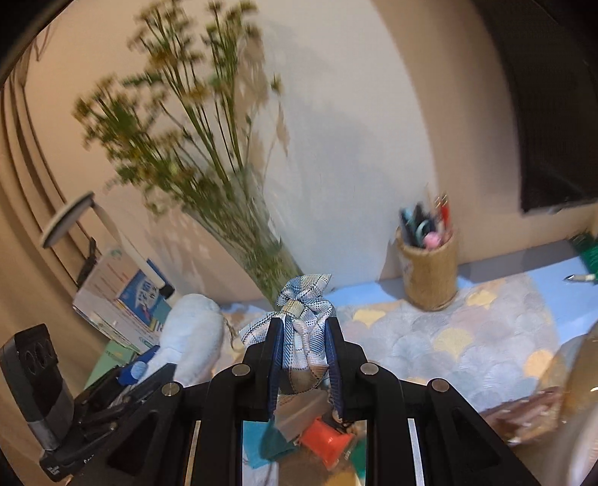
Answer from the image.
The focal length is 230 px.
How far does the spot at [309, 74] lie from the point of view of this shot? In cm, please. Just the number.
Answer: 24.2
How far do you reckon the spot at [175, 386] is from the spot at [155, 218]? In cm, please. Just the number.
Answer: 49.4
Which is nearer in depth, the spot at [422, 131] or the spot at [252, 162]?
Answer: spot at [422, 131]
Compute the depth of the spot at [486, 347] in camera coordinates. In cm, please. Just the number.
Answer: 21.2
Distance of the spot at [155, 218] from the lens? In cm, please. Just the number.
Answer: 45.5
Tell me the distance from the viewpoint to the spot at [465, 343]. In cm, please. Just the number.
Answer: 23.6
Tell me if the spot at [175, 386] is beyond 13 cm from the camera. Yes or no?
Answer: No.
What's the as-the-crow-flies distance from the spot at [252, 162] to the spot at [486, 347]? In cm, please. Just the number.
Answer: 43.0
